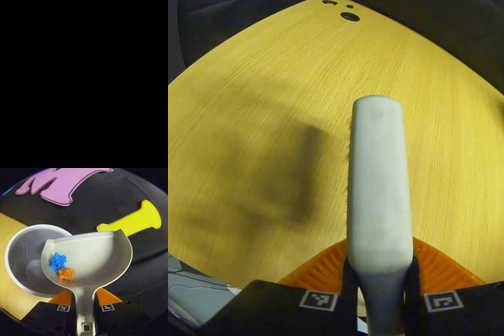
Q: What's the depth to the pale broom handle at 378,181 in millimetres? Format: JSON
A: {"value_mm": 122}
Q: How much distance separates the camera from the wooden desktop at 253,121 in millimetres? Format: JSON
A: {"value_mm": 253}
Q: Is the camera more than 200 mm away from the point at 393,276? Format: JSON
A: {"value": false}
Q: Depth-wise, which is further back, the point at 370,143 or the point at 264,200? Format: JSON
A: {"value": "point at 264,200"}
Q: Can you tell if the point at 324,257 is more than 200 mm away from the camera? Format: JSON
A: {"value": false}
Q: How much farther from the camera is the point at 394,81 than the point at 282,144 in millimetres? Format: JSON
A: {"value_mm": 102}
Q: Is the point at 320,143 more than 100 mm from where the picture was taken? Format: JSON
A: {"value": true}
